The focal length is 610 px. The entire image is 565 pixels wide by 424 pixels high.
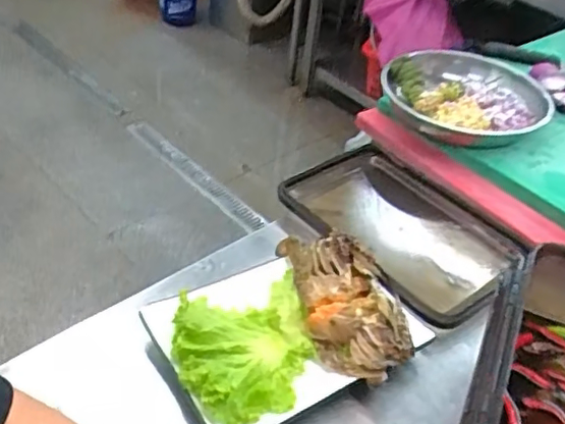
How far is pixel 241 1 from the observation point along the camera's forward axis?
2.823 metres

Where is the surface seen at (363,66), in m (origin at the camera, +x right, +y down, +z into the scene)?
(0.321, -0.572, 2.421)

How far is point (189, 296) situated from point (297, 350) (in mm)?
123

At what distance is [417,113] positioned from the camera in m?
0.887

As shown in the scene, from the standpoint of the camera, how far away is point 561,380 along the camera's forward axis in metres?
0.544

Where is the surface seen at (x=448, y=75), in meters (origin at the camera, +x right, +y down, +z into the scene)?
(0.259, -0.212, 0.963)

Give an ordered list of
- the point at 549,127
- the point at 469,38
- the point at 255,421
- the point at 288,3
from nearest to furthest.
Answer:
the point at 255,421 → the point at 549,127 → the point at 469,38 → the point at 288,3

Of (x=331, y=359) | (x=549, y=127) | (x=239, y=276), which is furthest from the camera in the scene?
(x=549, y=127)

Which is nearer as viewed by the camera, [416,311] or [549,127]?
[416,311]

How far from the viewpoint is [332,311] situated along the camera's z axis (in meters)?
0.607

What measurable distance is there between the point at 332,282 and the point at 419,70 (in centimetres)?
45.0

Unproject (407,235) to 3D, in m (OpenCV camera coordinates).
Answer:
(0.164, 0.031, 0.808)

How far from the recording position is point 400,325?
0.618 metres

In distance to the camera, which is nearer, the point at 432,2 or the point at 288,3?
the point at 432,2

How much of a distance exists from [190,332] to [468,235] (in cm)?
40.3

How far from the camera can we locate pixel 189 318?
0.587 meters

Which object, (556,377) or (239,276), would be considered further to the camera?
(239,276)

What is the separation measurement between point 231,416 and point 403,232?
376 mm

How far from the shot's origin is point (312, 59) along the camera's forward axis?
2.525 metres

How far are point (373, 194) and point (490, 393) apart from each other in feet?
1.407

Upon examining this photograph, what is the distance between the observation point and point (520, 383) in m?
0.540

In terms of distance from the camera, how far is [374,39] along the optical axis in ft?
7.399

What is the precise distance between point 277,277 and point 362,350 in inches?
4.86
